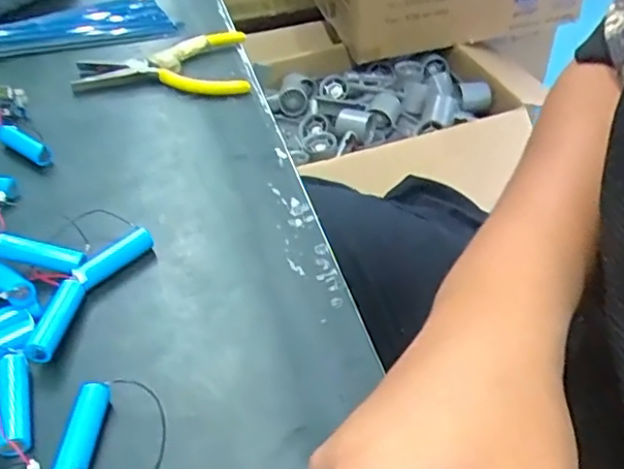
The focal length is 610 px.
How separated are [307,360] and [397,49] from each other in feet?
3.34

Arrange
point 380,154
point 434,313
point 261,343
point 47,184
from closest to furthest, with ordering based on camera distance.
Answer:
point 434,313 → point 261,343 → point 47,184 → point 380,154

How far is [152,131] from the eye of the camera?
1.556 feet

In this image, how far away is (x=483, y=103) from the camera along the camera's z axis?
1.20 metres

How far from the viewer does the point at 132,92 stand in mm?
525

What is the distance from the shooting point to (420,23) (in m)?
1.16

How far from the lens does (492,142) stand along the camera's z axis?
107.5cm

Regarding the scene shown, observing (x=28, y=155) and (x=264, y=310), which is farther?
(x=28, y=155)

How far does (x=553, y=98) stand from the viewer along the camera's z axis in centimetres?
36.4

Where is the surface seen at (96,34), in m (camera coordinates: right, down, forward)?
(-0.210, -0.194, 0.596)

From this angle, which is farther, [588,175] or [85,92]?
[85,92]

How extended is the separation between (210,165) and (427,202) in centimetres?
17.0

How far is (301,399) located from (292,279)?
0.266 ft

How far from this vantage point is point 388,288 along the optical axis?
16.96 inches

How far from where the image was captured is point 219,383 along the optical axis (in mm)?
306

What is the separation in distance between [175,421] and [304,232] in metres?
0.14

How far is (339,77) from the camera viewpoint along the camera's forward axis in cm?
126.1

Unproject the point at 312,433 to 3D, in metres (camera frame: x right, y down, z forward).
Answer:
(0.000, 0.093, 0.287)

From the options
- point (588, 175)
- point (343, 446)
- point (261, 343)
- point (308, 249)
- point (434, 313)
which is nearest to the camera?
point (343, 446)

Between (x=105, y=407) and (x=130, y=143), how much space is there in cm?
23.2

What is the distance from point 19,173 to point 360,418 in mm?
348

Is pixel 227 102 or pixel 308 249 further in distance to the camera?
pixel 227 102

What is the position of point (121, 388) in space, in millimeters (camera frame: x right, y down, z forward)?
(-92, 74, 295)
